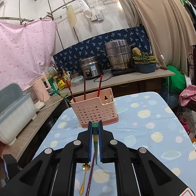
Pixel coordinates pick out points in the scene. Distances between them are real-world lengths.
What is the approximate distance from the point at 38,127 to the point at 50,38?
1323 mm

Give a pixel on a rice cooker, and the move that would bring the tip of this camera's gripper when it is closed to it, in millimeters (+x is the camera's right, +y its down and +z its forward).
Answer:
[90,67], offset (-88, -392, 898)

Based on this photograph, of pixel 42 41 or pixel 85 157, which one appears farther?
pixel 42 41

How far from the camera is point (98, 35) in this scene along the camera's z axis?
107.0cm

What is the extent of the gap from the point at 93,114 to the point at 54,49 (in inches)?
56.76

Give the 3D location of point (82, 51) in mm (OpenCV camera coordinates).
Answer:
(-216, -671, 1206)

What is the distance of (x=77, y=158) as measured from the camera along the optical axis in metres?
0.060

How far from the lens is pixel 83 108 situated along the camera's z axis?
1.289 ft

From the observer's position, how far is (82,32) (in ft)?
3.790

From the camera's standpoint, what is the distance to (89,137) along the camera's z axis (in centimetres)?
8.4

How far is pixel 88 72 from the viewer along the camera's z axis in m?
1.052

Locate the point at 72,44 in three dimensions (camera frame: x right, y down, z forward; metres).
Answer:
(-0.393, -0.838, 1.264)

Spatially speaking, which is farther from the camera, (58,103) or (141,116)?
(58,103)

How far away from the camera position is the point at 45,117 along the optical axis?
0.535m

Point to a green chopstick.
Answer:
(95, 140)

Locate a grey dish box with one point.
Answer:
(10, 108)

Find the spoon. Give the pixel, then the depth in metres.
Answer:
[85,173], 0.229 metres

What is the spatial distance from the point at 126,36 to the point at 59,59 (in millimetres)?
1065

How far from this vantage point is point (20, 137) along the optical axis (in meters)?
0.383

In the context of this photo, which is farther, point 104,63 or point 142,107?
point 104,63

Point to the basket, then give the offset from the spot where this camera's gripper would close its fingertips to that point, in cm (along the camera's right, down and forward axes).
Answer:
(95, 110), offset (-0.9, 1.0, 26.0)

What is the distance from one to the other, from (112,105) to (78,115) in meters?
0.164
